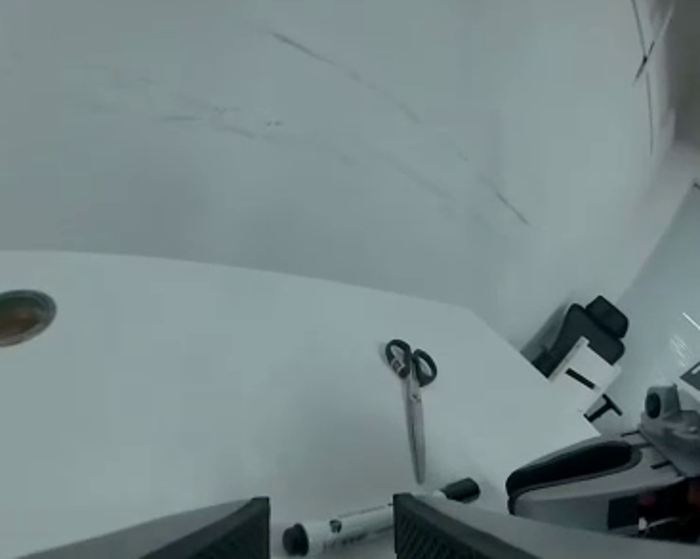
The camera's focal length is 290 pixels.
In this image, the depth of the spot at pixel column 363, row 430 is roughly 191 millimetres.
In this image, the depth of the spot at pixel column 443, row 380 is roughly 315 millimetres.
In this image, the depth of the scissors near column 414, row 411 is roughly 234 millimetres.
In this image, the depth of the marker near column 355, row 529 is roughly 105 millimetres.
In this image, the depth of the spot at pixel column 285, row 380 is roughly 203 millimetres.
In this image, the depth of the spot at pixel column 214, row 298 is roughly 260 millimetres.
